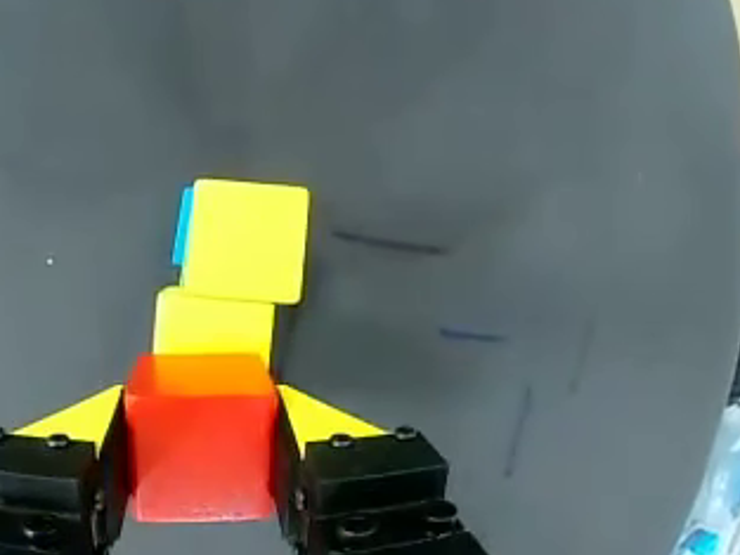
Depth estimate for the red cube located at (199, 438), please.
3.6 inches.
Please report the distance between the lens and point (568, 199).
Close to 9.8 inches.
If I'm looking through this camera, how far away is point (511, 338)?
Around 9.5 inches.
